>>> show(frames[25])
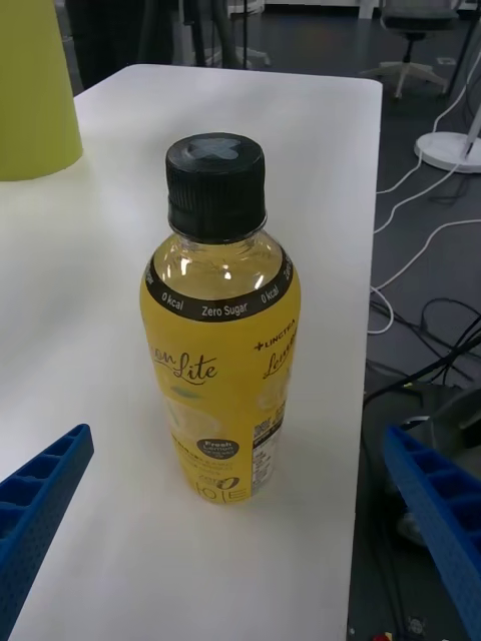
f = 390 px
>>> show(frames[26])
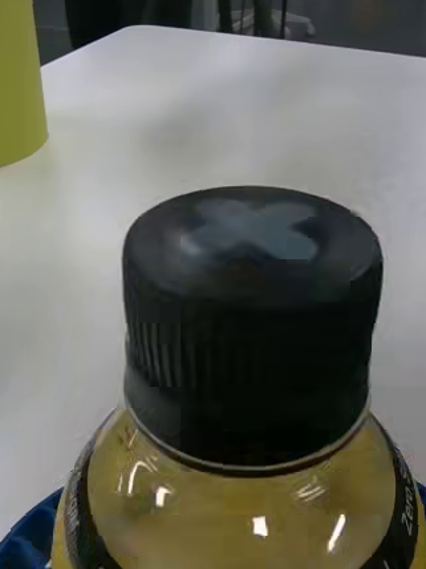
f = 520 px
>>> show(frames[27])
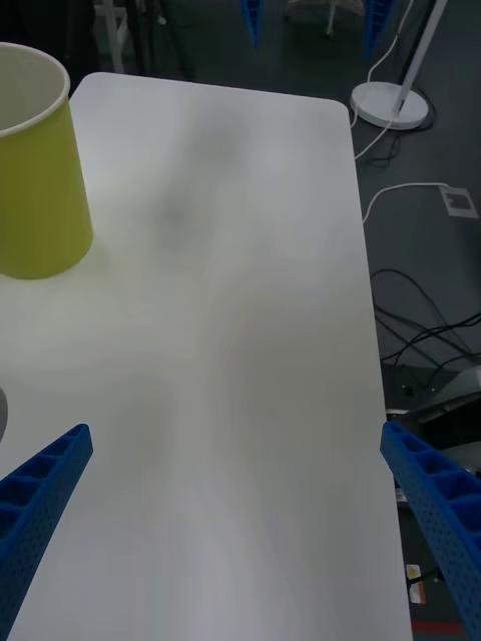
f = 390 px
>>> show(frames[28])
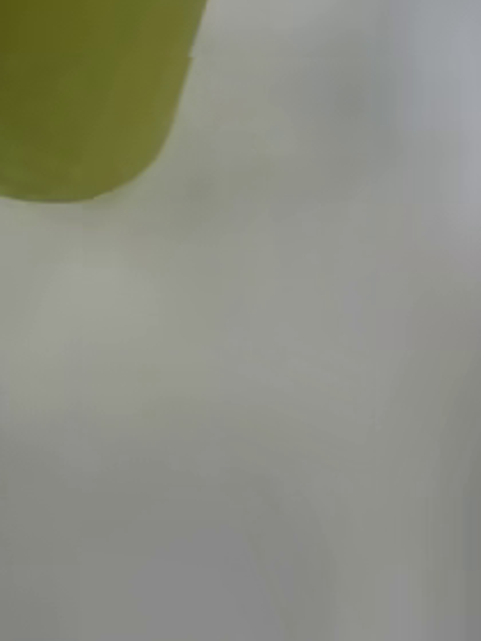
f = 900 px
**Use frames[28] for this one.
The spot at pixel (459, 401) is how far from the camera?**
Approx. 21 inches

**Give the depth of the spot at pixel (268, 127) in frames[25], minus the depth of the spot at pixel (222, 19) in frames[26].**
-40 inches

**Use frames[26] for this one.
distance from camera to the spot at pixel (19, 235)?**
Approx. 17 inches

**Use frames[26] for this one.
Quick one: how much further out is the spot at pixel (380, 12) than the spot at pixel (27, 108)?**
Approx. 153 inches

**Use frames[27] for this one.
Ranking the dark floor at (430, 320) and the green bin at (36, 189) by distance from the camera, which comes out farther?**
The dark floor

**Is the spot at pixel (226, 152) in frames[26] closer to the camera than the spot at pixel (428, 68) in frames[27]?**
Yes

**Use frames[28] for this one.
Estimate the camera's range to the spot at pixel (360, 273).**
Approx. 22 inches

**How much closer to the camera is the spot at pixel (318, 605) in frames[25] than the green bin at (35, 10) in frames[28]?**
7 inches

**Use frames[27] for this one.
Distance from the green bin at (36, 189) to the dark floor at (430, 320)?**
Approx. 56 inches

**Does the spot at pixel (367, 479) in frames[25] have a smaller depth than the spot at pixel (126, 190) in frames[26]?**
No

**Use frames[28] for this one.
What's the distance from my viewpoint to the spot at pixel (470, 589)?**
Approx. 19 inches

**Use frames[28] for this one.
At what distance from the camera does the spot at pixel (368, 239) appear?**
Approx. 23 inches

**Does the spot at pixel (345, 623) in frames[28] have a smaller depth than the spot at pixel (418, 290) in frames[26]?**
No

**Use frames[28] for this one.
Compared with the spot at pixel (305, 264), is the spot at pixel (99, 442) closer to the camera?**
Yes

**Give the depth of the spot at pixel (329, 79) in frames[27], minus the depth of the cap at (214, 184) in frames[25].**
97 inches

